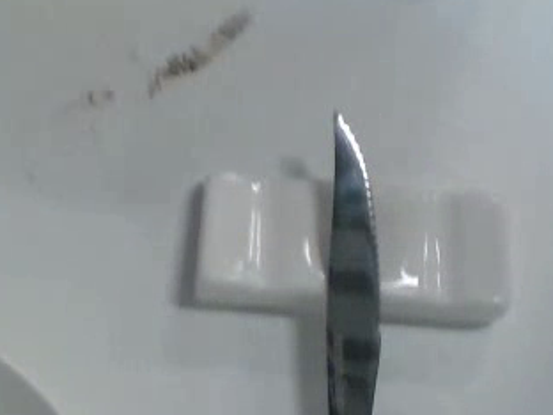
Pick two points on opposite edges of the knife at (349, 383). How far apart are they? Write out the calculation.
Real size: about 1.4 cm
Endpoints: (328, 383), (374, 383)
Size in the image = 374 - 328 = 46 px
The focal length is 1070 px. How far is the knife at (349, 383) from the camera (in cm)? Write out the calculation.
Depth = focal length * real size / size in the image = 1070 * 1.4 / 46 = 32.6 cm
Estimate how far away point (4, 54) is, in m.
0.358
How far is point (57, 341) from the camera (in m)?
0.338
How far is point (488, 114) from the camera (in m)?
0.370
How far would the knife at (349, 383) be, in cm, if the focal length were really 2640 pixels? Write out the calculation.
Depth = focal length * real size / size in the image = 2640 * 1.4 / 46 = 80.3 cm
